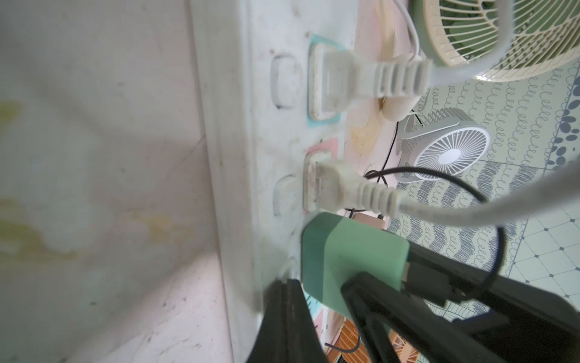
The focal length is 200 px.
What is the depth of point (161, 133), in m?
0.067
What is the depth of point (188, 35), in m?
0.067
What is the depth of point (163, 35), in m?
0.061
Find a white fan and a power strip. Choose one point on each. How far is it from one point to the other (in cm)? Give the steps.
White fan: at (446, 144), depth ≈ 36.2 cm
Power strip: at (254, 38), depth ≈ 5.6 cm
Offset across the image ≈ 29.4 cm
Depth offset = 36.2 - 5.6 = 30.6 cm
Straight-line distance = √(offset across the image² + depth offset²) = √(29.4² + 30.6²) = 42.4 cm
